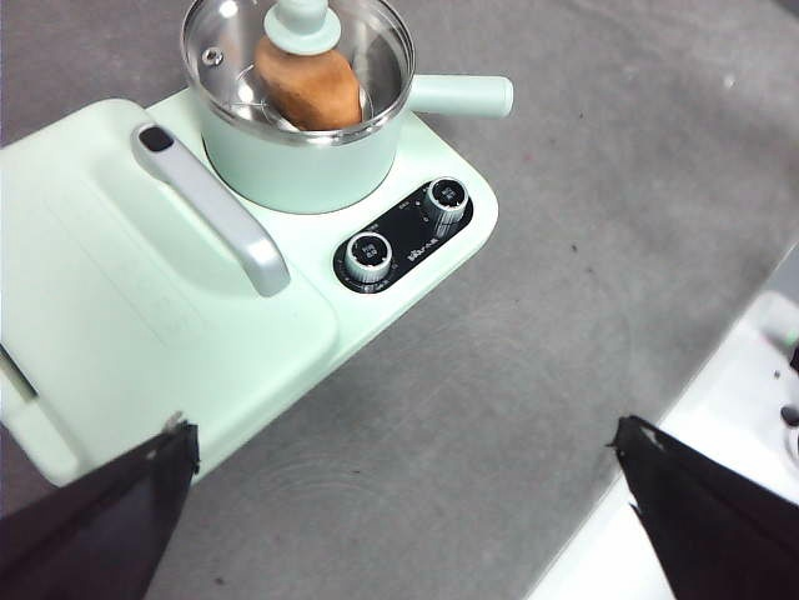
<question>the move, not forward, that aims the claw at the potato located at 311,83, in centimetres? Answer in a sentence.</question>
<answer>To face the potato located at 311,83 head-on, the hand should translate 6.7 cm to the left and 7.4 cm up.</answer>
<question>Along the viewing direction, how far away is the potato located at 311,83, in centimetres? Answer in a sentence.</question>
<answer>In camera coordinates, the potato located at 311,83 has a depth of 38.6 cm.</answer>
